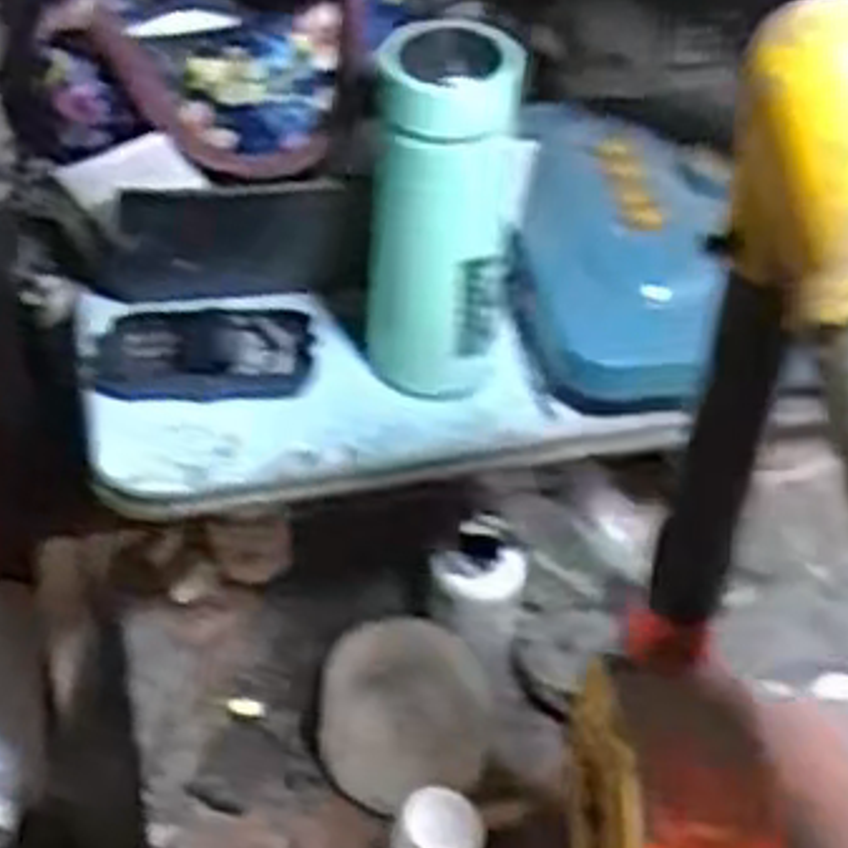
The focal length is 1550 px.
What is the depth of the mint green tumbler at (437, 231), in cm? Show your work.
Edge pixels: (453, 17), (441, 399)
Physical span ≈ 19.4 cm
Apparent span = √((453 − 441)² + (399 − 17)²) = 382 px
Depth = focal length × physical span / apparent span = 1550 × 19.4 / 382 = 78.7 cm
